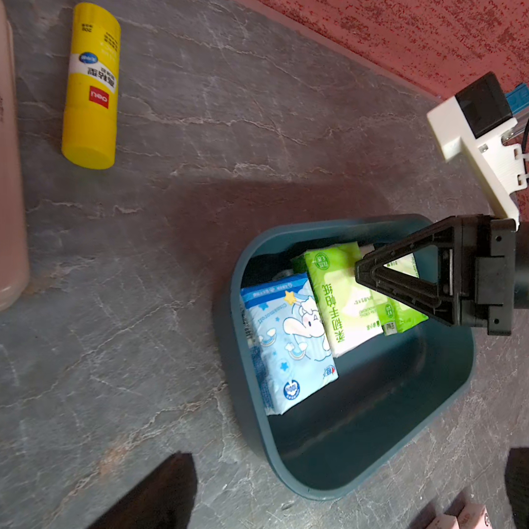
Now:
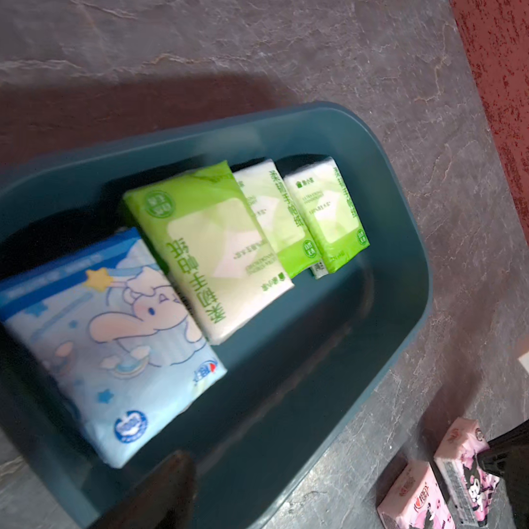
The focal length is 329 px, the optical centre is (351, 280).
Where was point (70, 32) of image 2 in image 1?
[273, 150]
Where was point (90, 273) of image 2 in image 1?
[287, 293]
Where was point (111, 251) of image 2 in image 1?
[296, 282]
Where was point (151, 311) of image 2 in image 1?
[310, 323]
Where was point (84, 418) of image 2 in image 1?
[270, 376]
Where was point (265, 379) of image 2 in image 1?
[340, 402]
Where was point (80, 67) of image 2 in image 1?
[274, 170]
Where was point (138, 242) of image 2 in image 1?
[307, 281]
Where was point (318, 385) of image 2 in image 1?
[380, 416]
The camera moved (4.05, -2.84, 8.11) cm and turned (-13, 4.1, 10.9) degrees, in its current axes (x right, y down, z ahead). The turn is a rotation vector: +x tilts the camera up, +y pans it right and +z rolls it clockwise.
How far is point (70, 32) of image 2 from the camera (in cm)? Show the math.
In image 1: (273, 150)
Lens distortion: small, but non-square pixels can throw off triangulation
Estimated depth ≈ 18.7 cm
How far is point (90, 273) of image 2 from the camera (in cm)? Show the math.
In image 1: (287, 293)
Lens distortion: small
Corrected for the turn = (287, 293) rotated by (13, -4.1, -10.9) degrees = (258, 232)
Parallax in x = 258 - 90 = 168 px
Pixels from centre = 258 - 351 = -93 px
Depth = (focal length × move right - pixels from centre × move ahead) / parallax = (329 × 4.05 - (-93) × 8.11) / 168 = (1332.45 - (-754.23)) / 168 = 2086.68 / 168 = 12.4 cm
